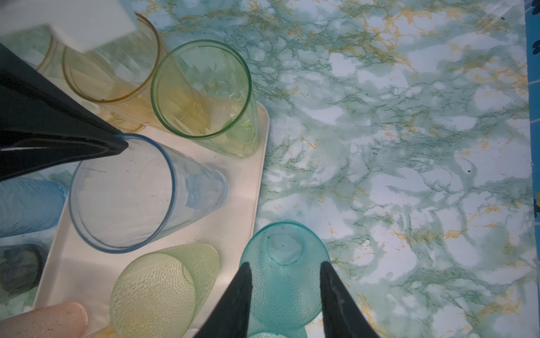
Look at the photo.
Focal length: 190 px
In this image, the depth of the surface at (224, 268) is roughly 26.4 cm.
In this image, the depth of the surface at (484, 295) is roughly 26.3 cm.
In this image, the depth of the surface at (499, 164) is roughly 29.7 cm.
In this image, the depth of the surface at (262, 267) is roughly 16.3 cm.
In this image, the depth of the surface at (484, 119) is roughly 31.2 cm.
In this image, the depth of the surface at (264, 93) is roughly 31.1 cm.
